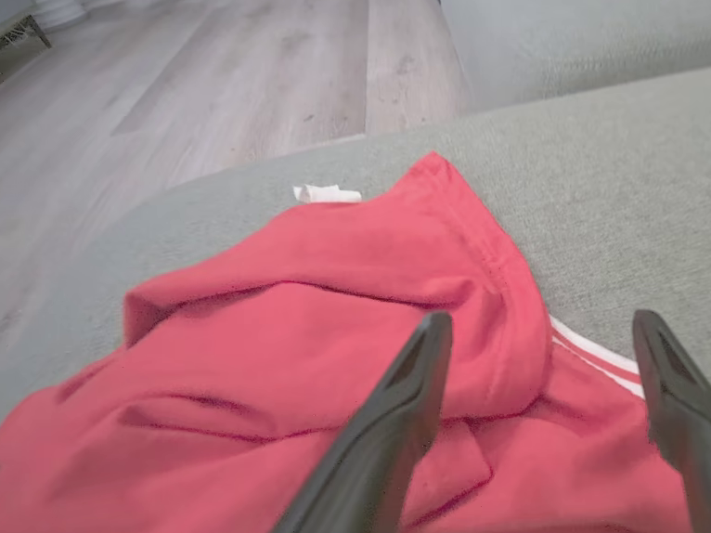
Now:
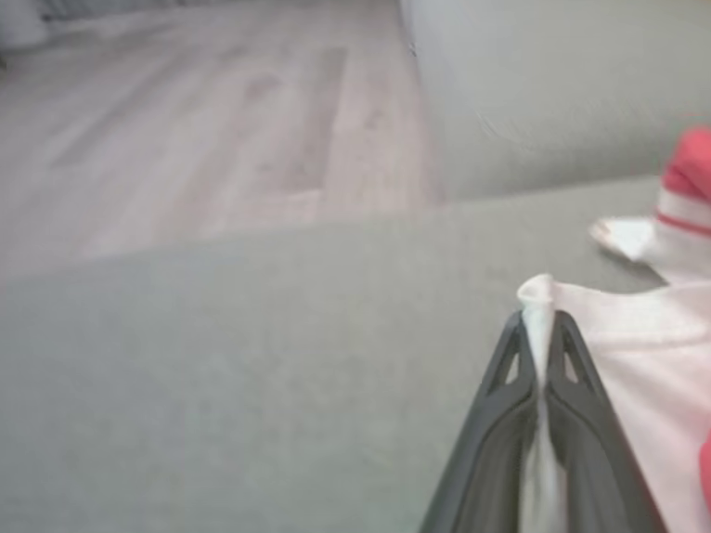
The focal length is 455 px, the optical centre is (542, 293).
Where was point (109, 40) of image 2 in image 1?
[141, 10]
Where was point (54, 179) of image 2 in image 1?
[122, 143]
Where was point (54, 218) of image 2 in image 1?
[131, 176]
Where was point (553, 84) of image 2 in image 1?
[578, 4]
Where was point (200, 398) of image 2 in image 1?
hidden
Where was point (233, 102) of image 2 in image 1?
[269, 59]
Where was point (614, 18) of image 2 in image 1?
out of view
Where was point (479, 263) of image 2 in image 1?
[533, 134]
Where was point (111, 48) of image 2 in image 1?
[145, 18]
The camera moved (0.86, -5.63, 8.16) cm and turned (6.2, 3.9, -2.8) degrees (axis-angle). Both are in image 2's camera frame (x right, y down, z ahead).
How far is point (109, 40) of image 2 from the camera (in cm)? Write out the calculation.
Same point in image 1: (141, 10)
Lens distortion: too large to triangulate
Estimated depth ≈ 201.1 cm
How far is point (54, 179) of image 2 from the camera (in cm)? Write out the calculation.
Same point in image 1: (122, 143)
Lens distortion: too large to triangulate
Estimated depth ≈ 104.2 cm
